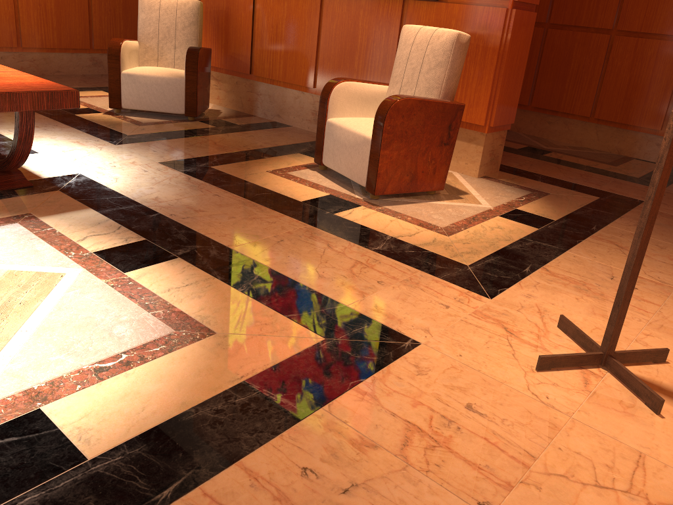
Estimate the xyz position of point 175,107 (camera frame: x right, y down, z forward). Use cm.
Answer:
(-135, -102, 488)

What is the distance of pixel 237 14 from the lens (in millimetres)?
5297

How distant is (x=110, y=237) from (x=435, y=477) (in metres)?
1.73

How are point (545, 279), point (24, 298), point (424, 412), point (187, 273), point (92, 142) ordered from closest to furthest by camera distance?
point (424, 412) → point (24, 298) → point (187, 273) → point (545, 279) → point (92, 142)

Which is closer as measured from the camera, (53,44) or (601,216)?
(601,216)

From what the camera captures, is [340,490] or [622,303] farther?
[622,303]

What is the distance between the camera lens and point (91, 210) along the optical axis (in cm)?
275

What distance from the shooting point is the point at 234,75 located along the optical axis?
5523 mm

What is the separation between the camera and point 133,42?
4999mm

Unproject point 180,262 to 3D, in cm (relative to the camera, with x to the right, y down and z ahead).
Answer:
(-62, 13, 233)

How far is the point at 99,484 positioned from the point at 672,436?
1.48 m

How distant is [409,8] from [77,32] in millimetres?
4280

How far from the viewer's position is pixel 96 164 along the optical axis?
11.4ft

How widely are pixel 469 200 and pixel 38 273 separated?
2.41m

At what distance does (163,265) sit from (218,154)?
182 centimetres

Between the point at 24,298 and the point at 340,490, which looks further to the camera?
the point at 24,298

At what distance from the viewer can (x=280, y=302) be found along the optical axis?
6.87 feet

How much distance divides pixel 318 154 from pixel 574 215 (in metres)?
1.63

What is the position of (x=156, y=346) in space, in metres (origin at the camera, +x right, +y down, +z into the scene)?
(-0.54, 0.35, 1.76)

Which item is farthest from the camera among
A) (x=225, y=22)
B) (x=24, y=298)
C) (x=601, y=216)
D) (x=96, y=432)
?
(x=225, y=22)

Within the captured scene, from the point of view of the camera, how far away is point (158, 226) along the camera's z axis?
2656 millimetres

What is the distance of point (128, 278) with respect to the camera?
7.06ft

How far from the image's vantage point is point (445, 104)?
3332mm
